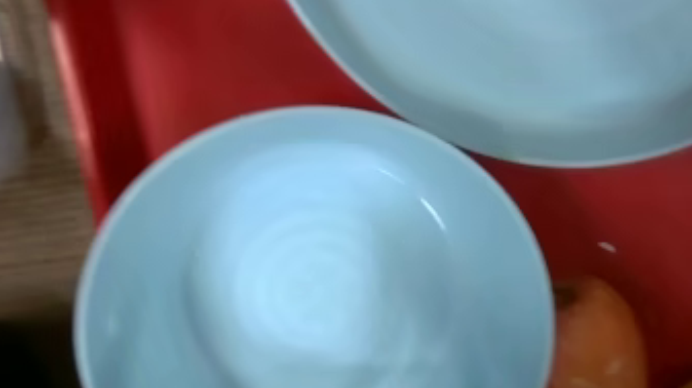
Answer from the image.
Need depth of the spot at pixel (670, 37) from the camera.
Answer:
7.8 inches
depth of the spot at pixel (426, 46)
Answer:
7.7 inches
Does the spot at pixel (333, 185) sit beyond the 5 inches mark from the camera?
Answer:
yep
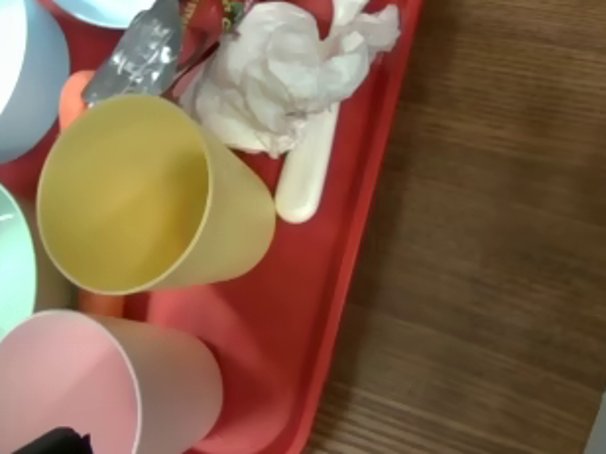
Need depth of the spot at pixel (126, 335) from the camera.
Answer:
9.7 inches
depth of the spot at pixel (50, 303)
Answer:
13.0 inches
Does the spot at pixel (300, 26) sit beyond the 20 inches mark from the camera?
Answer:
nope
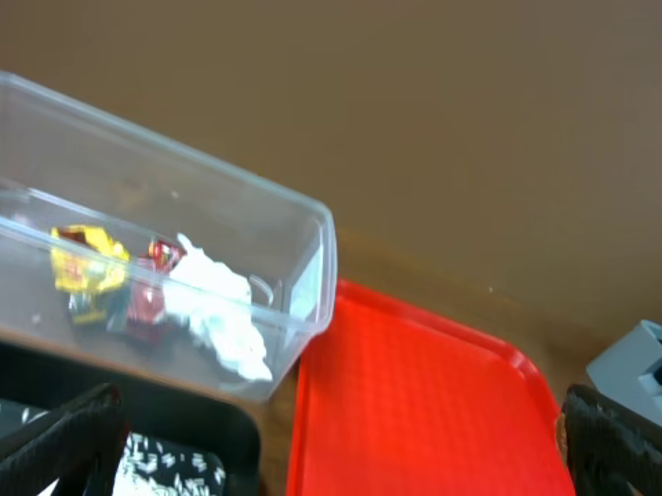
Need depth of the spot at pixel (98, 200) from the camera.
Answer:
16.9 inches
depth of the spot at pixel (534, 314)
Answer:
27.0 inches
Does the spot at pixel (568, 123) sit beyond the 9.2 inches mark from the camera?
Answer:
yep
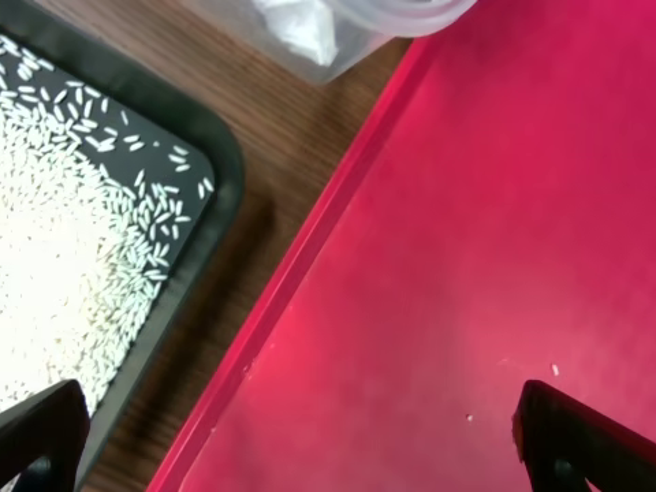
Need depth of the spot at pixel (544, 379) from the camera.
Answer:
9.1 inches
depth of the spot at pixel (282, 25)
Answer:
6.0 inches
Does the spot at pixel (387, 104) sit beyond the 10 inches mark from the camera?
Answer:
nope
